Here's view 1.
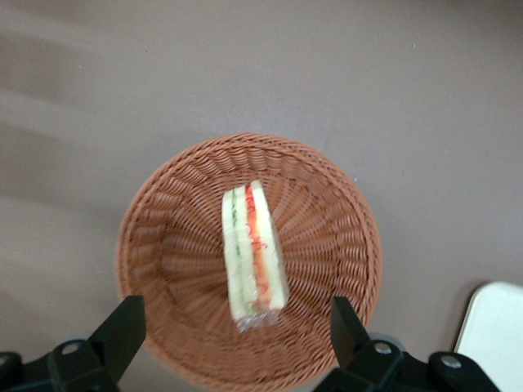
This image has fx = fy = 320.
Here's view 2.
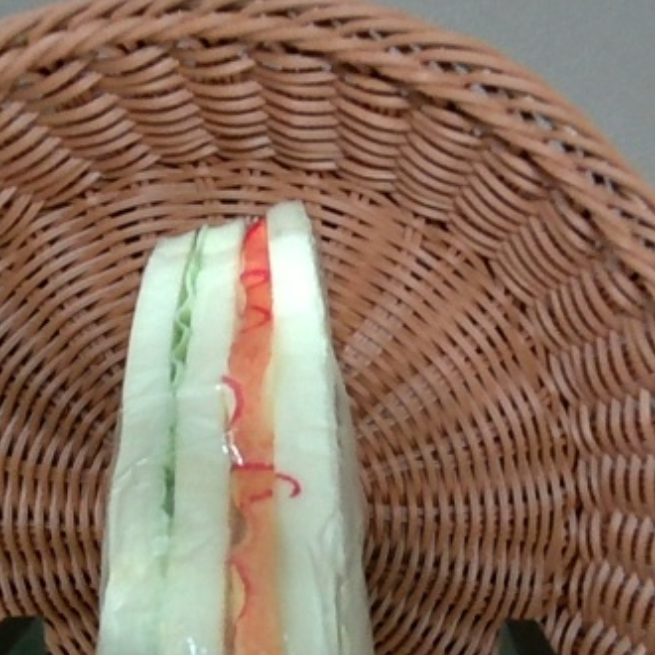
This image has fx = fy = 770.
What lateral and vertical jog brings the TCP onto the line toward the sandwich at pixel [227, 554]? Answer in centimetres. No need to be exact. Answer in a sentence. To aim the arm at the sandwich at pixel [227, 554], jog it 1 cm left and 2 cm up.
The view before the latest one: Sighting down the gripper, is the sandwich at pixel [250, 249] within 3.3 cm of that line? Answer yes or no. yes
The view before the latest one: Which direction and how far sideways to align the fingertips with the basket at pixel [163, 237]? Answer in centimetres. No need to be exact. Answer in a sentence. Lining my fingers up with the basket at pixel [163, 237] takes a sideways move of 11 cm left.
